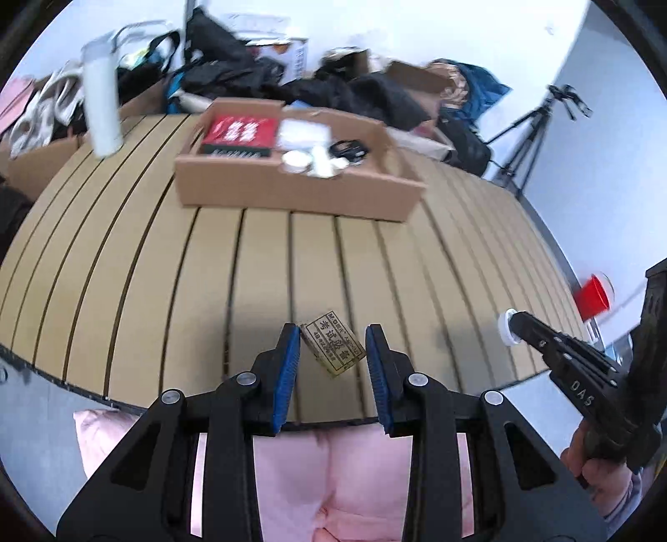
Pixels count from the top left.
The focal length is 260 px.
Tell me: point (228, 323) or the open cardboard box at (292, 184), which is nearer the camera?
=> Point (228, 323) is nearer.
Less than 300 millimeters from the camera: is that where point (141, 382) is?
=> yes
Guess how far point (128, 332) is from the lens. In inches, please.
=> It's roughly 6.9 inches from the lens.
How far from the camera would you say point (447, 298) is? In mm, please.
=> Its depth is about 305 millimeters.
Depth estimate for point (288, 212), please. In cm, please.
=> 31.3 centimeters from the camera.
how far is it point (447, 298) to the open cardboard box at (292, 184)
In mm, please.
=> Around 237 millimeters.
